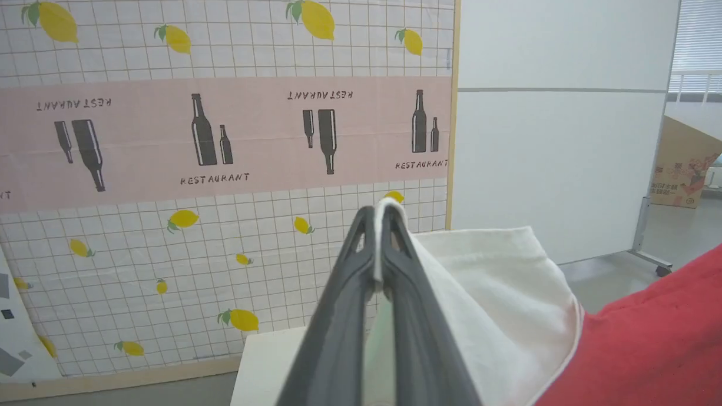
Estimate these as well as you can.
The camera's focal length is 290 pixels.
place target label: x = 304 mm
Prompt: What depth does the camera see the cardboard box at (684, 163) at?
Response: approx. 207 cm

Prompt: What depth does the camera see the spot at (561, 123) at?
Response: approx. 114 cm

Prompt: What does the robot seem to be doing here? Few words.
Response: Picking up or handling cloth

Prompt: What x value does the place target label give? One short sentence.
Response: The place target label gives x as 304 mm.

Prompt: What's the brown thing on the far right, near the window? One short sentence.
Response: It's a cardboard box.

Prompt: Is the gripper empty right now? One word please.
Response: No

